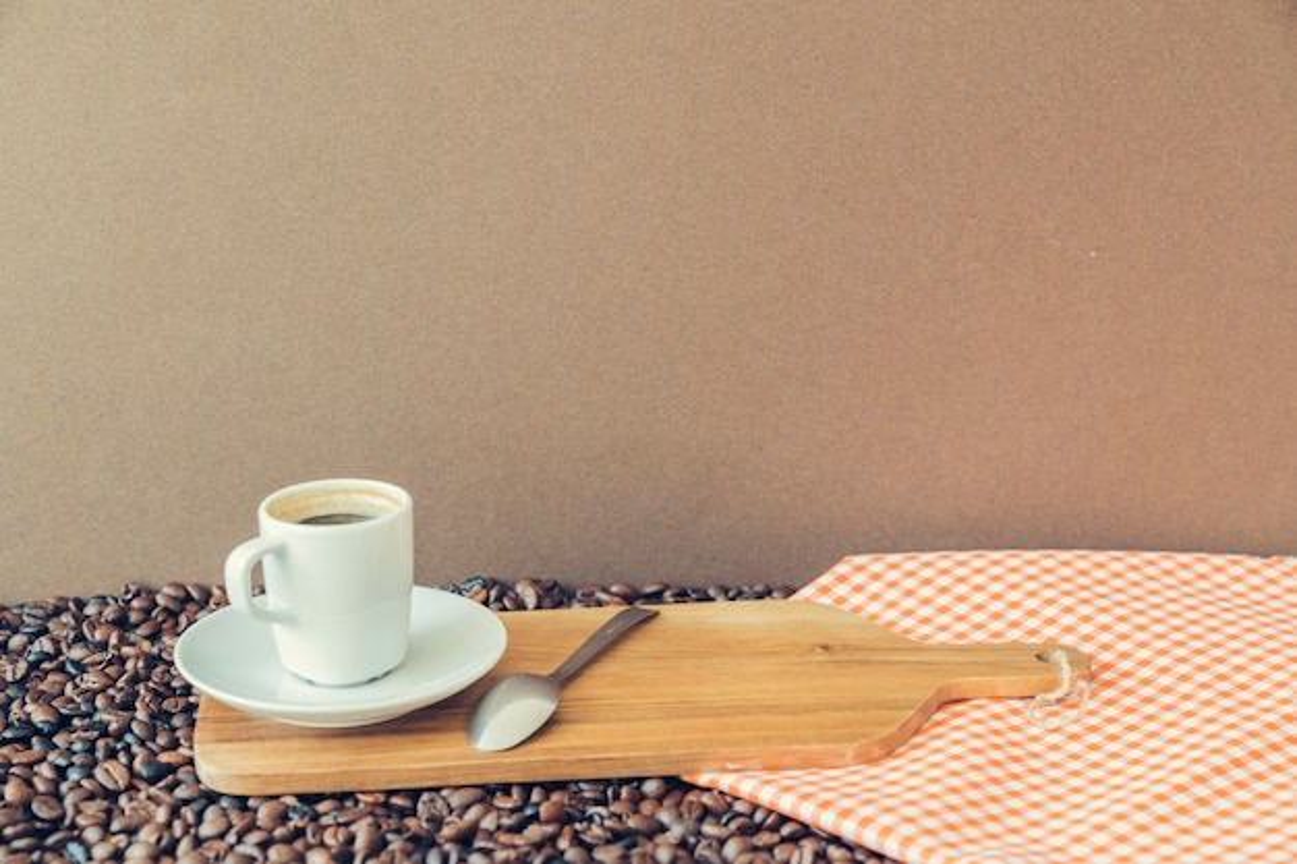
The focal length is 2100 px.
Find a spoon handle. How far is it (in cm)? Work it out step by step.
Location: (601, 639)
Edge pixels: (554, 678), (645, 608)
Span in pixels = √((645 - 554)² + (678 - 608)²) = 115 px
Real span ≈ 4.7 cm
Distance = focal length × real span / span in pixels = 2100 × 4.7 / 115 = 85.8 cm
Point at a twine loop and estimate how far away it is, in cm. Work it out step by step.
Location: (1061, 695)
Edge pixels: (1049, 730), (1065, 651)
Span in pixels = √((1065 - 1049)² + (730 - 651)²) = 81 px
Real span ≈ 3.2 cm
Distance = focal length × real span / span in pixels = 2100 × 3.2 / 81 = 83.0 cm
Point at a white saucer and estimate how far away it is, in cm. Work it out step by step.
Location: (289, 699)
Edge pixels: (185, 674), (500, 653)
Span in pixels = √((500 - 185)² + (674 - 653)²) = 316 px
Real span ≈ 11.8 cm
Distance = focal length × real span / span in pixels = 2100 × 11.8 / 316 = 78.4 cm
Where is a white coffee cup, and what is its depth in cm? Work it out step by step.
Location: (332, 579)
Edge pixels: (324, 481), (338, 684)
Span in pixels = √((338 - 324)² + (684 - 481)²) = 203 px
Real span ≈ 7.4 cm
Distance = focal length × real span / span in pixels = 2100 × 7.4 / 203 = 76.6 cm
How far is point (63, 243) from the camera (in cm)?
89.7
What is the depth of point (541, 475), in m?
0.943
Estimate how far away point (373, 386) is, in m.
0.924
